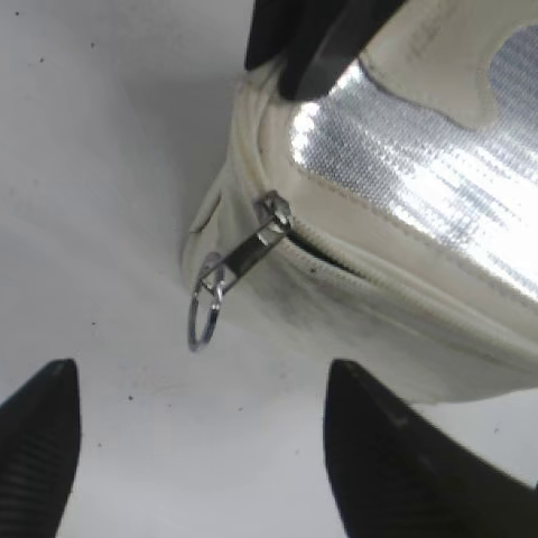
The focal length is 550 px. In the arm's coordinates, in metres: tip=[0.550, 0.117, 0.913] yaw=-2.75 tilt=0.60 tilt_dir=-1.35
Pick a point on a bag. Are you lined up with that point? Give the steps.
Bag: pixel (380, 204)
Going straight down, the gripper lands at: (160, 391)
Error right in the picture ≈ 0.053 m
Error up in the picture ≈ 0.054 m
Picture right, in the arm's axes = (cos(yaw), sin(yaw)) = (cos(-2.75), sin(-2.75)) = (-0.924, -0.382)
Picture up, in the arm's axes = (-sin(yaw), cos(yaw)) = (0.382, -0.924)
Move = error right × picture right + error up × picture up = 0.053 × (-0.924, -0.382) + 0.054 × (0.382, -0.924) = (-0.028, -0.070) m
Target = tip + move = (0.550, 0.117) + (-0.028, -0.070) = (0.522, 0.047) m
Length of the move = √((-0.028)² + (-0.070)²) = 0.075 m
Lined up (within 0.02 m)? 0.075 ≥ 0.02, so no
